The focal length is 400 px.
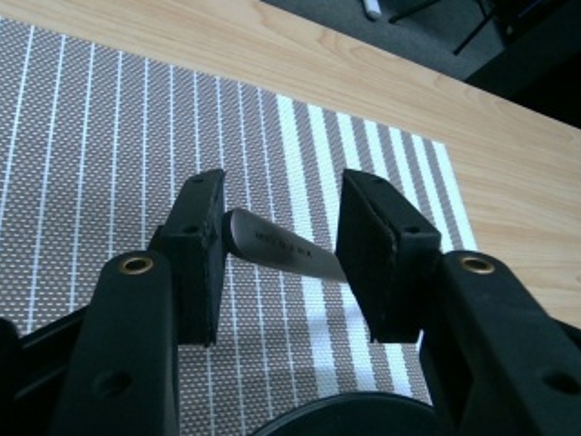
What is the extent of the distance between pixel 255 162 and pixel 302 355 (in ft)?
0.32

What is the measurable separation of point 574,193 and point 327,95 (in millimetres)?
299

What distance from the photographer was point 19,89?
0.509 feet

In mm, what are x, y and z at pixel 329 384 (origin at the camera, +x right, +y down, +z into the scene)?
(17, 75, 179)

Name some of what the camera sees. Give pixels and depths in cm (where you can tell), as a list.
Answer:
- woven striped mat (100,164): 16.2 cm
- flat steel fork handle (284,247)

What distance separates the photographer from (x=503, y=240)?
0.30 metres

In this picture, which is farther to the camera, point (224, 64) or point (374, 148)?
point (374, 148)

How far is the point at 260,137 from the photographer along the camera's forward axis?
215 mm

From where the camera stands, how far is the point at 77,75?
171mm

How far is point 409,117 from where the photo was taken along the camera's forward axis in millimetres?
303

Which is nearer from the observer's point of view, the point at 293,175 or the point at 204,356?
the point at 204,356

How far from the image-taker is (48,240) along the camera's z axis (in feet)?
0.46

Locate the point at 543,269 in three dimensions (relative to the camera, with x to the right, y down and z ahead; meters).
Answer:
(0.195, 0.040, 0.319)

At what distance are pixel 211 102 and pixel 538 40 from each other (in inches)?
58.89

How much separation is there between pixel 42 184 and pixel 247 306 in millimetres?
97

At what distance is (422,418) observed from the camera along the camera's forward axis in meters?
0.17

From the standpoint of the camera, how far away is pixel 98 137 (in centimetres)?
16.6

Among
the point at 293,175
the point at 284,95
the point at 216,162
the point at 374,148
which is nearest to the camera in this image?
the point at 216,162
